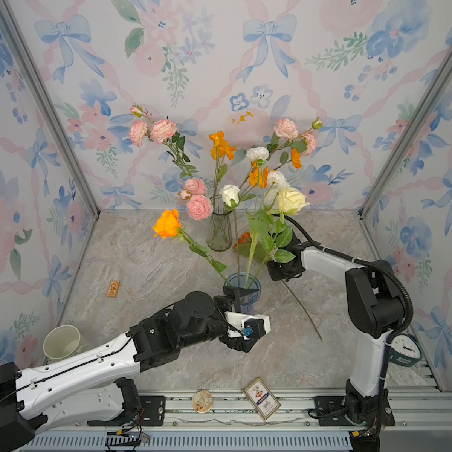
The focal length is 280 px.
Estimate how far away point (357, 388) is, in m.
0.66
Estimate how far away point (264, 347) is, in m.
0.88
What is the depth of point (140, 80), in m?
0.86
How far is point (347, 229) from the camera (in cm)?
117.7
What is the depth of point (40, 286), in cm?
88.7
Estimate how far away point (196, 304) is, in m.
0.50
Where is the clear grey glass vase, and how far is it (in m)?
(219, 233), 1.027 m
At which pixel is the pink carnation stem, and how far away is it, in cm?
(199, 206), 77.6 cm
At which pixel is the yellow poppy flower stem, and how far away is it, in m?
(220, 149), 0.863 m
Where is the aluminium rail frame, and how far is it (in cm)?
(304, 420), 74.6 cm
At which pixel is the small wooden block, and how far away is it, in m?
(113, 286), 0.987 m
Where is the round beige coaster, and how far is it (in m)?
(202, 400), 0.775 m
